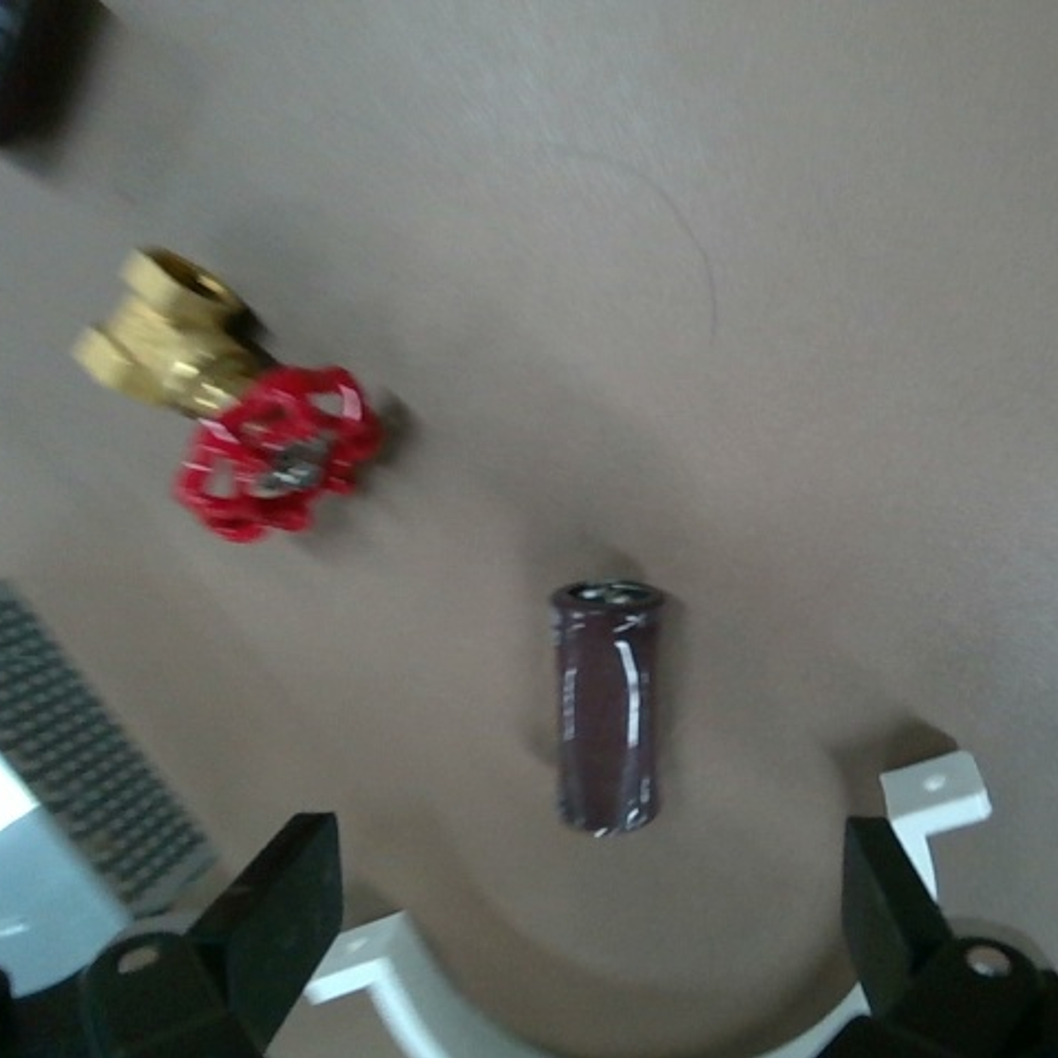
**Which is closer to where the photo was taken from, the capacitor or the red handwheel?**
red handwheel

**wondering how long the capacitor is
I need it in centimetres.**
6.8

**Does the capacitor surpass 1.4cm in width?**
Yep

**What is the distance between the camera and the grey finned block? I need it in centimetres.**
24.4

